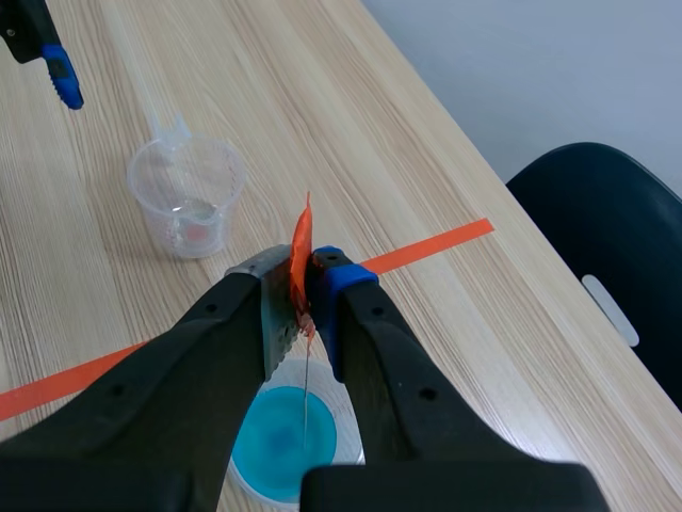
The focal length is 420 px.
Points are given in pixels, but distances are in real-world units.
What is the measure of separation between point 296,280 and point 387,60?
23.76 inches

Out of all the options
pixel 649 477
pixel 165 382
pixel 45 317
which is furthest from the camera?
pixel 649 477

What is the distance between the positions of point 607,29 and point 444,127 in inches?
19.61

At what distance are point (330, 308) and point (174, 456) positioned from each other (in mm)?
47

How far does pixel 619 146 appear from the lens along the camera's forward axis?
1014 millimetres

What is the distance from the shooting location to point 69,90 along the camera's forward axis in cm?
22.5

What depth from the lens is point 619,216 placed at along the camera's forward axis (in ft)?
1.747

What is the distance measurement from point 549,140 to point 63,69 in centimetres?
106.5

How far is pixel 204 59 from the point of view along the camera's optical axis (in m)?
0.544

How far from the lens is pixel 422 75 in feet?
3.141

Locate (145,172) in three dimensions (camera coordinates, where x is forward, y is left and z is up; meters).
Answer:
(0.364, 0.178, 0.072)

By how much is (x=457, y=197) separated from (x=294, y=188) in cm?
20.6

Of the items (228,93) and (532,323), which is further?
(228,93)

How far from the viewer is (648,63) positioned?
2.753 ft

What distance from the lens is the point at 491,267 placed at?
1.594 feet

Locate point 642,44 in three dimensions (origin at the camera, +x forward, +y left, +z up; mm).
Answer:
(812, -581, 414)

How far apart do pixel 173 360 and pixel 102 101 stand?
0.512 metres

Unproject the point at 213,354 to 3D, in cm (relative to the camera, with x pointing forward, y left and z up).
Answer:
(8.0, 2.6, -1.9)

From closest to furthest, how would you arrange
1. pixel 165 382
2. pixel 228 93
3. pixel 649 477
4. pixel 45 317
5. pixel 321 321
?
pixel 165 382 < pixel 321 321 < pixel 45 317 < pixel 649 477 < pixel 228 93

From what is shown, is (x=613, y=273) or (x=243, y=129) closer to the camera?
(x=243, y=129)

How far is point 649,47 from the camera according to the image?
0.813 meters

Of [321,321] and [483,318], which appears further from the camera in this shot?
[483,318]

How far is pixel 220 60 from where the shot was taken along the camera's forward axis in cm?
55.0
